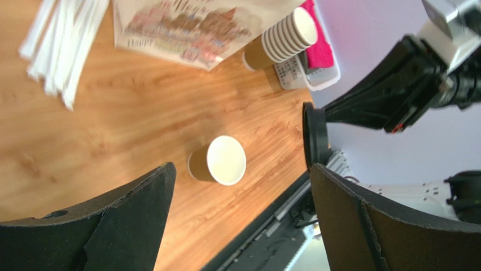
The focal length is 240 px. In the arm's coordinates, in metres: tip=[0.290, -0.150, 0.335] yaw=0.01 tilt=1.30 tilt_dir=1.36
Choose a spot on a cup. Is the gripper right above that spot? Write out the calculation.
Cup: at (218, 161)
Where the gripper would land: (114, 201)
Error right in the picture: about 0.141 m
Error up in the picture: about 0.076 m
Picture right, in the arm's axes = (cos(yaw), sin(yaw)) = (cos(0.01), sin(0.01)) = (1.000, 0.010)
Picture up, in the arm's axes = (-sin(yaw), cos(yaw)) = (-0.010, 1.000)
Move = error right * picture right + error up * picture up = 0.141 * (1.000, 0.010) + 0.076 * (-0.010, 1.000) = (0.140, 0.077) m
Target = tip + move = (0.290, -0.150) + (0.140, 0.077) = (0.430, -0.073) m
Length of the move = sqrt(0.140^2 + 0.077^2) = 0.160 m
Lined up (within 0.02 m)? 0.160 >= 0.02, so no
